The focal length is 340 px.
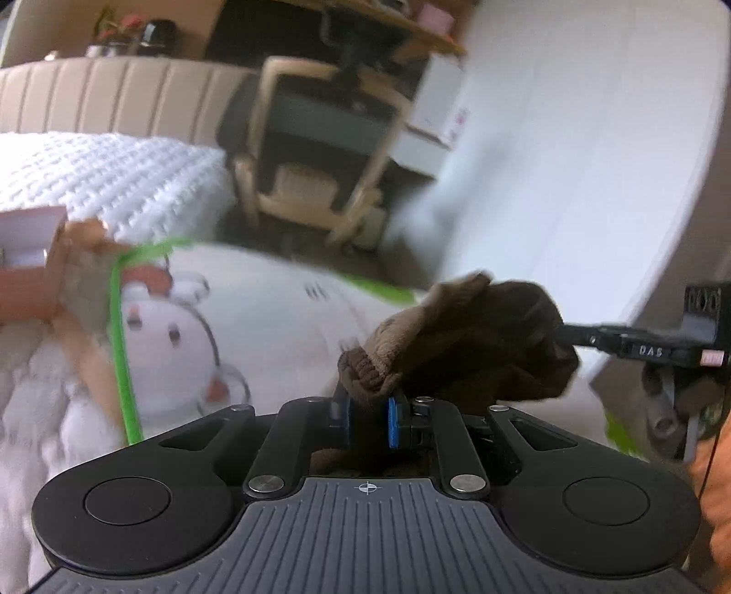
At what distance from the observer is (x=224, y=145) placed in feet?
2.879

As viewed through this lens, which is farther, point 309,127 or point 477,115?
point 477,115

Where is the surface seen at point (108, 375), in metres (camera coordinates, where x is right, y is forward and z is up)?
(-0.238, 0.246, -0.063)

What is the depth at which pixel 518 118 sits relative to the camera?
1.080 meters

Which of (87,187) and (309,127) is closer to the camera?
(87,187)

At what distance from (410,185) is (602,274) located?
4.206 feet

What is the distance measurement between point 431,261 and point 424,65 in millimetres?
1006

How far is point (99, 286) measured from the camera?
0.328m

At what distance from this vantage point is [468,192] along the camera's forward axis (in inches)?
53.47

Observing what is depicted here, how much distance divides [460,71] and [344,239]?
112.6 centimetres

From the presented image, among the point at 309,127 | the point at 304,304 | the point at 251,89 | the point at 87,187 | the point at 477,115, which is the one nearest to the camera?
the point at 304,304

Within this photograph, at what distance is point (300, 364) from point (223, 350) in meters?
0.083

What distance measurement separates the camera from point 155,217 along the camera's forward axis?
20.70 inches

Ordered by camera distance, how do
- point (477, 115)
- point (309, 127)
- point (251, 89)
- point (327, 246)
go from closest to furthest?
1. point (251, 89)
2. point (309, 127)
3. point (327, 246)
4. point (477, 115)

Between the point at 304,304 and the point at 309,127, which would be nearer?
the point at 304,304

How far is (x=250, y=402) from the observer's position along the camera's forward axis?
0.966 ft

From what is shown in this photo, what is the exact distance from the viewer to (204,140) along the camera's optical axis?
3.626 feet

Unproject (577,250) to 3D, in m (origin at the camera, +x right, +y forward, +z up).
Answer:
(0.598, 0.845, 0.160)

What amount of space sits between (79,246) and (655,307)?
1206mm

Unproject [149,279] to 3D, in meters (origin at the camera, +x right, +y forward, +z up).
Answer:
(-0.263, 0.353, 0.033)

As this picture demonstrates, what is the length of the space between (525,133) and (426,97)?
61.6 centimetres

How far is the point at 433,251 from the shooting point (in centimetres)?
155.8

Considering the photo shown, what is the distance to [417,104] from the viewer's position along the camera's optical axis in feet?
4.770
